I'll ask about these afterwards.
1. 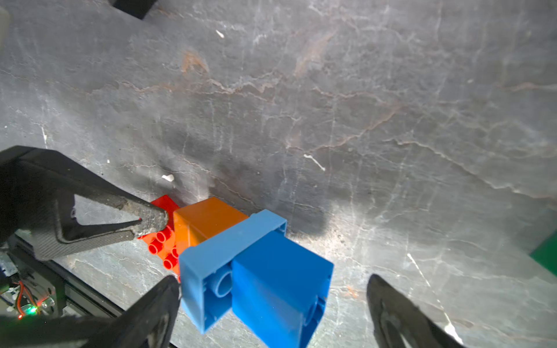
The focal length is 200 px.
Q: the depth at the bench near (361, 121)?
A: The bench near (361, 121) is at a depth of 10.7 centimetres.
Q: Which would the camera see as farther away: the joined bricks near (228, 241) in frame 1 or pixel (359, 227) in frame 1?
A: Comparing pixel (359, 227) in frame 1 and the joined bricks near (228, 241) in frame 1, the more distant object is pixel (359, 227) in frame 1.
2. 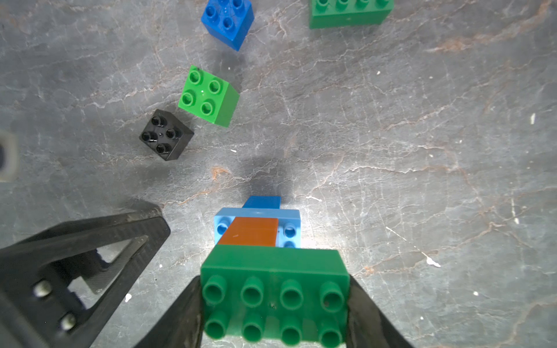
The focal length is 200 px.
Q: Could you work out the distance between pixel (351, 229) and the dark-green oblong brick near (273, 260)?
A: From pixel (351, 229) to the dark-green oblong brick near (273, 260) it is 13.7 centimetres.
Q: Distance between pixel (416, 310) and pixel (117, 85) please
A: The real-world distance between pixel (416, 310) and pixel (117, 85) is approximately 37.2 centimetres.
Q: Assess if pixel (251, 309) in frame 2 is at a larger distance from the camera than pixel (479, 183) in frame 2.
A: No.
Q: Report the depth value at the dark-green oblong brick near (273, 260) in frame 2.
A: The dark-green oblong brick near (273, 260) in frame 2 is at a depth of 8.7 centimetres.
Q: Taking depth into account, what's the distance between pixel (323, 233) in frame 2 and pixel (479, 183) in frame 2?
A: As the crow flies, pixel (323, 233) in frame 2 to pixel (479, 183) in frame 2 is 15.3 centimetres.
